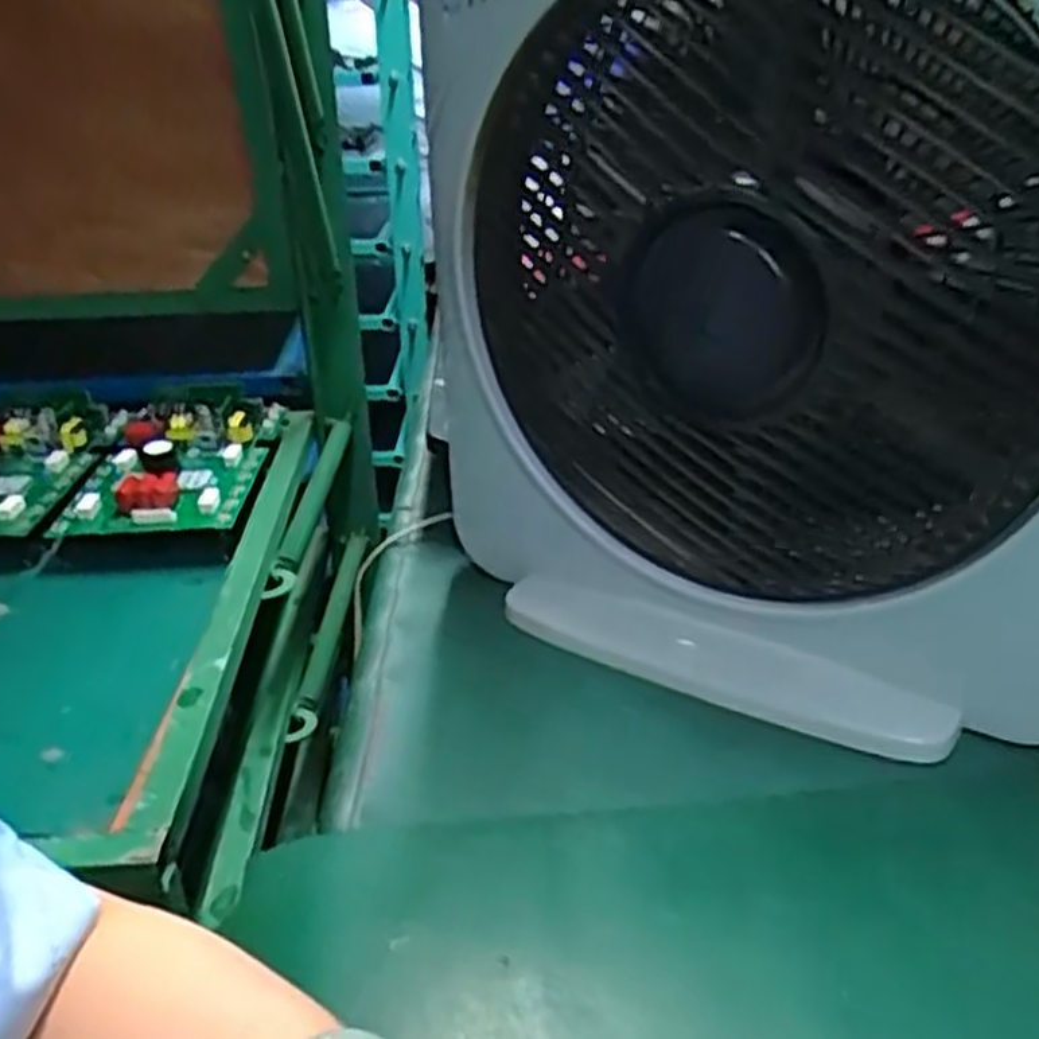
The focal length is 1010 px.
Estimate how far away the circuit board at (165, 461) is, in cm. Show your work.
Endpoints: (46, 533), (283, 408)
Physical size ≈ 20.2 cm
Apparent size = √((283 − 46)² + (533 − 408)²) = 268 px
Distance from the camera = focal length × physical size ÷ apparent size = 1010 × 20.2 ÷ 268 = 76.1 cm
